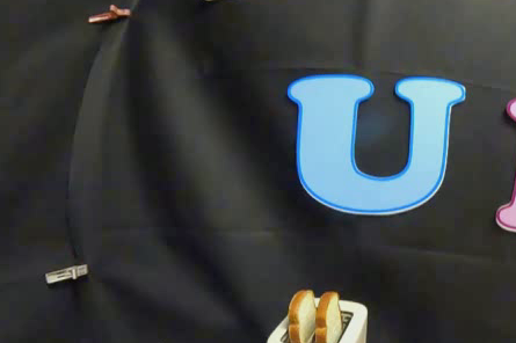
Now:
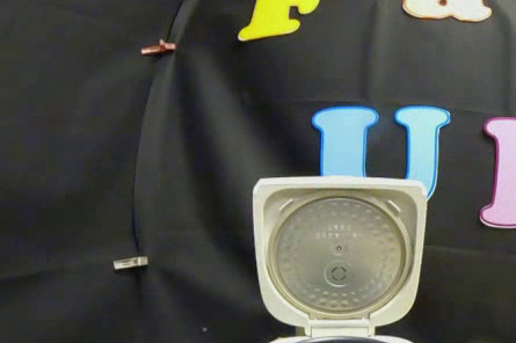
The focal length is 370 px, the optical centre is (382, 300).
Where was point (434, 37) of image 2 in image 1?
[448, 1]
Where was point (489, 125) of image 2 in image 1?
[513, 107]
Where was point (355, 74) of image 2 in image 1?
[346, 38]
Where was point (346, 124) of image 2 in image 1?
[331, 96]
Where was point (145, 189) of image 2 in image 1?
[83, 181]
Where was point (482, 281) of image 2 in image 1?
[495, 295]
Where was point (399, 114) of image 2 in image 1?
[401, 86]
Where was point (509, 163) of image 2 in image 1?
out of view
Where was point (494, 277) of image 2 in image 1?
[509, 291]
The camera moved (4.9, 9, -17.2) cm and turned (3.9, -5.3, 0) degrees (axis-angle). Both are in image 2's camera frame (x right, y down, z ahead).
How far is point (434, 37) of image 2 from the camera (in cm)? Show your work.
In image 1: (448, 1)
Lens distortion: too large to triangulate
Depth ≈ 71.0 cm
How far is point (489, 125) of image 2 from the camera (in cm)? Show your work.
In image 1: (513, 107)
Lens distortion: too large to triangulate
Depth ≈ 76.1 cm
